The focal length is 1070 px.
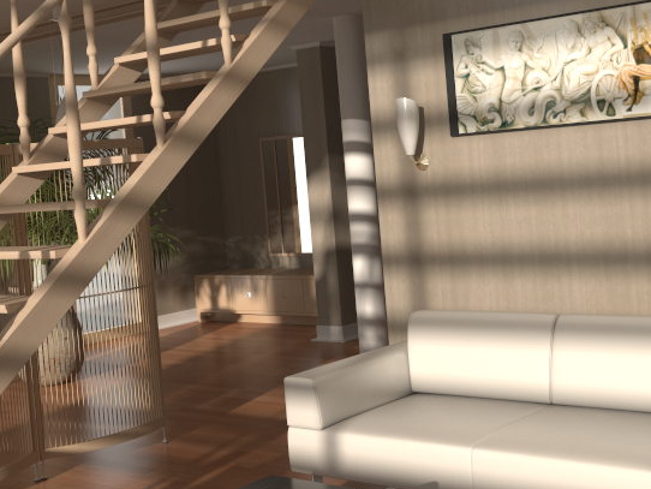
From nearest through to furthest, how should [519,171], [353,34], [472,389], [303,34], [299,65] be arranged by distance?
[472,389], [519,171], [353,34], [303,34], [299,65]

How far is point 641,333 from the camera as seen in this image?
4.06m

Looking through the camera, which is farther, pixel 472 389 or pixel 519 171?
pixel 519 171

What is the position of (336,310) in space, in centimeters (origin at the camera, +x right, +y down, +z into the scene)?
(9, 53, 861)

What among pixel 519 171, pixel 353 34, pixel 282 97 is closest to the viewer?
pixel 519 171

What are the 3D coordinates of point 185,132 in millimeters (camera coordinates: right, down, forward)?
(-576, -461, 4383)

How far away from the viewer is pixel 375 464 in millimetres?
4107

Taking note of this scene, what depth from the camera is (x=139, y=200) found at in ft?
13.8

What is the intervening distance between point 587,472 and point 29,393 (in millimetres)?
2872

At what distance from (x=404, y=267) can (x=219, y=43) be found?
1.44 m

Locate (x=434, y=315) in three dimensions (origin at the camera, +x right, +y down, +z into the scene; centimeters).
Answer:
(48, 31, 470)

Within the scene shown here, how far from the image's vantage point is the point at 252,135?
10475 mm

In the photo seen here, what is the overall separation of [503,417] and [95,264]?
1.66m

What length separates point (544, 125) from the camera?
15.4 feet

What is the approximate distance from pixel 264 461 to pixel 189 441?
2.26ft

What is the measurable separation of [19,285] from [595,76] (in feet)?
9.45

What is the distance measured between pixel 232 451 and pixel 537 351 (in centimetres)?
191

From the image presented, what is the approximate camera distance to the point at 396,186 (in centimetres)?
528

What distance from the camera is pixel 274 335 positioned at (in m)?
9.18

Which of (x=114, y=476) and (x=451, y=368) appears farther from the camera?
(x=114, y=476)

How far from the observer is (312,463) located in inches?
170

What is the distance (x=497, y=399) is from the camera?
175 inches

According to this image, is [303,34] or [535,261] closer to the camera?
[535,261]
